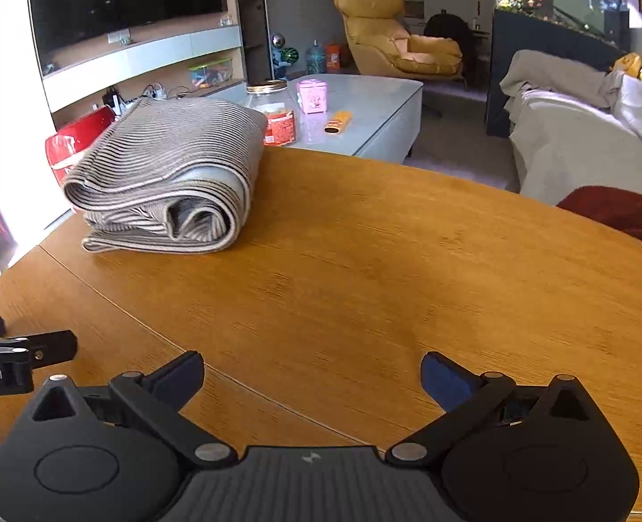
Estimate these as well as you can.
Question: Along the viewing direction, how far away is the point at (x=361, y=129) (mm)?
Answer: 765 millimetres

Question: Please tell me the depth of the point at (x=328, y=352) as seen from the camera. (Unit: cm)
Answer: 16.4 centimetres

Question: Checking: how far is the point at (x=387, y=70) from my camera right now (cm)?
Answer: 183.6 centimetres

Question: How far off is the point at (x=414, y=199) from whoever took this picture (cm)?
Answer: 27.2 centimetres

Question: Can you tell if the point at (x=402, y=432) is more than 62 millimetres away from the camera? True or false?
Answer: true

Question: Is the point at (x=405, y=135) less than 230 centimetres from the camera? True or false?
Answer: true

